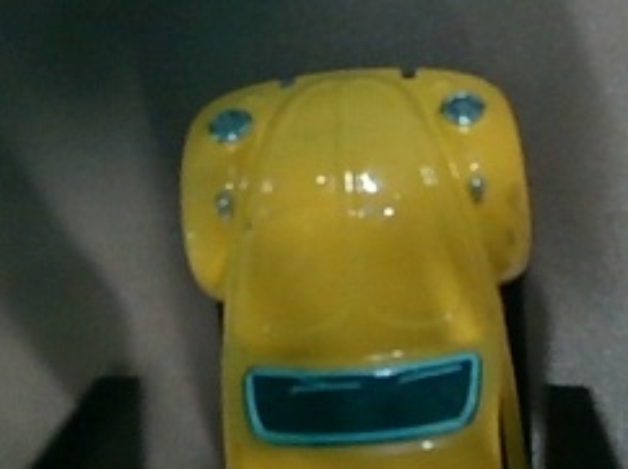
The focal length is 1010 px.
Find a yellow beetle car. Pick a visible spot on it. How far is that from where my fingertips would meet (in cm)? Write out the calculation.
Where the fingertips would meet: pixel (342, 465), depth ≈ 16.4 cm
Yellow beetle car: pixel (354, 198), depth ≈ 13.1 cm
Forward = object depth - fingertip depth = 13.1 - 16.4 = -3.3 cm
Right of the fingertips ≈ 0.4 cm
Down from the fingertips ≈ -4.8 cm
Distance = √(forward² + right² + down²) = √((-3.3)² + 0.4² + (-4.8)²) = 5.8 cm
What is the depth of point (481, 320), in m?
0.132
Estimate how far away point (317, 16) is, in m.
0.151
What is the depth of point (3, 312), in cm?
15.9
